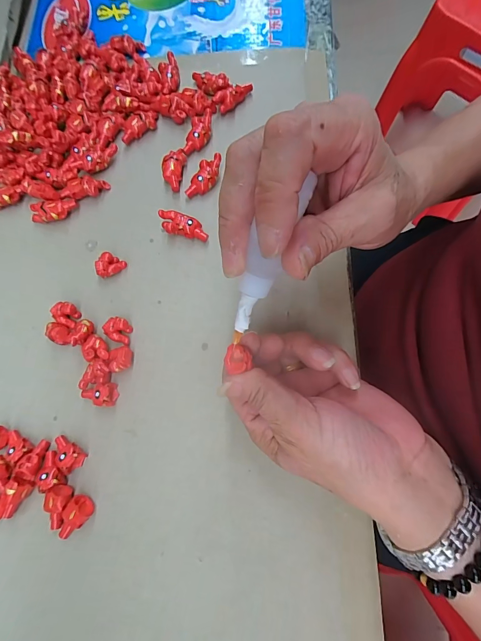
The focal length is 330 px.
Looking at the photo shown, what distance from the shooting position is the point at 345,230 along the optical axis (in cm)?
15.1

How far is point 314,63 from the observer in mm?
328

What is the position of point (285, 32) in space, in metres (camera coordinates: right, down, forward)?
(0.046, -0.290, 0.332)

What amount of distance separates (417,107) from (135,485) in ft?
4.547

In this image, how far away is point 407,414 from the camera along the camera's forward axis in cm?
19.5

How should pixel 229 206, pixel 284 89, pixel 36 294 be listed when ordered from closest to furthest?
pixel 229 206
pixel 36 294
pixel 284 89

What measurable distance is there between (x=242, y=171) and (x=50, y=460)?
0.230 metres

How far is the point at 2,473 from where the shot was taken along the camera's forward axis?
231 mm

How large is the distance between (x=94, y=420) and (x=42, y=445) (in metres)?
0.038

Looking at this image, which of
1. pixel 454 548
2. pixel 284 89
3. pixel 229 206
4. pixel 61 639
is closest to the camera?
pixel 229 206

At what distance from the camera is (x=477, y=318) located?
7.70 inches

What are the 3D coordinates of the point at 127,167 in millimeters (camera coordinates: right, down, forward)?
(-104, -140, 302)

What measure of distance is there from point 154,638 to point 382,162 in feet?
0.985

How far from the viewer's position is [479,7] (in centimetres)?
66.4

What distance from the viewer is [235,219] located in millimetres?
144

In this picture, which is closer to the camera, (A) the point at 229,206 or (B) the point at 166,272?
(A) the point at 229,206

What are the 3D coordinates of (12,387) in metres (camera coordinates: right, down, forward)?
(-0.178, 0.052, 0.258)

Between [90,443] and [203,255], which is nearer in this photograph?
[90,443]

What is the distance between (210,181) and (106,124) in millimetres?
116

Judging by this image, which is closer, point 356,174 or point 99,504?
point 356,174

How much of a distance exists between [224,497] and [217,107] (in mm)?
328

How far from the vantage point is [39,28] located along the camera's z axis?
36.7 centimetres

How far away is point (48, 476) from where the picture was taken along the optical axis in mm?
226
